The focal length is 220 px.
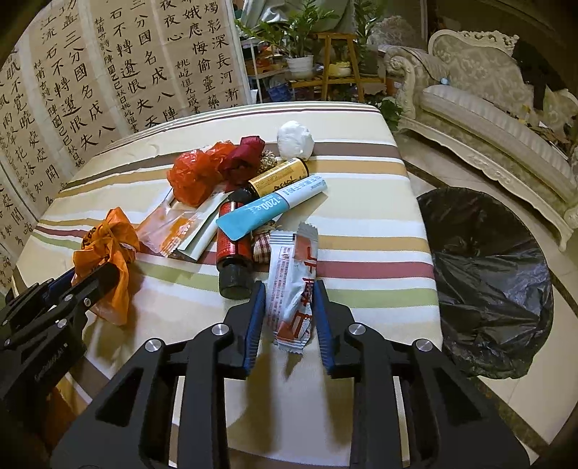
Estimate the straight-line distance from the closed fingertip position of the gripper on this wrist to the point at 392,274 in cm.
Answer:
6.5

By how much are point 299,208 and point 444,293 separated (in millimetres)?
222

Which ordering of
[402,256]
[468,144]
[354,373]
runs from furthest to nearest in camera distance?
[468,144] → [402,256] → [354,373]

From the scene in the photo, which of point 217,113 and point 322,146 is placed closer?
point 322,146

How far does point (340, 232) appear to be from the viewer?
0.159 m

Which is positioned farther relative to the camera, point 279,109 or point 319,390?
point 279,109

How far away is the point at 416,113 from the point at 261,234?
1.615 meters

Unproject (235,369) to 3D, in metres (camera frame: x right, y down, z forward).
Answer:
(-0.018, 0.046, 0.063)

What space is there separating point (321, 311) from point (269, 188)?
0.114 meters

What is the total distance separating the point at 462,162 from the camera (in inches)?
46.74

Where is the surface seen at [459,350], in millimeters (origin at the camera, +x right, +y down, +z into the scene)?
(155, 107, 138)

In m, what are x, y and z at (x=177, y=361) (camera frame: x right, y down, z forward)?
(-0.040, 0.045, 0.061)

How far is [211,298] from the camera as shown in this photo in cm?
13.8

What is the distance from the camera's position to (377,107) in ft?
3.956

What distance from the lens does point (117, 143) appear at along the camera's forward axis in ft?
1.477

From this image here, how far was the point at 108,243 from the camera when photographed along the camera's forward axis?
13.1cm

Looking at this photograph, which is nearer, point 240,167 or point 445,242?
point 240,167

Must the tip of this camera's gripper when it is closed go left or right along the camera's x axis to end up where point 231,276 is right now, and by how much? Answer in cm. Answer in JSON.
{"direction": "left", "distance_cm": 3.6}

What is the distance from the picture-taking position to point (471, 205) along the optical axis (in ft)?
0.909

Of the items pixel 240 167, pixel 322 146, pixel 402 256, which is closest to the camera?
pixel 402 256

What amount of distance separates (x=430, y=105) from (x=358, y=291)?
1.541 m

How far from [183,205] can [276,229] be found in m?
0.107

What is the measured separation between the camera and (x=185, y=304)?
13.6 centimetres

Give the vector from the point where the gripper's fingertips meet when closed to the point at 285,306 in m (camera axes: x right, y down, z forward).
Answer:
(-0.003, 0.000, -0.022)

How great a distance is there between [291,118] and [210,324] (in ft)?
0.987

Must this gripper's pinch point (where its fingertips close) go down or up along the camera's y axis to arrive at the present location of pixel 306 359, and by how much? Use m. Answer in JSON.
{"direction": "down", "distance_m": 0.032}

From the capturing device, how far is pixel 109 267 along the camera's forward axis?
11.5cm
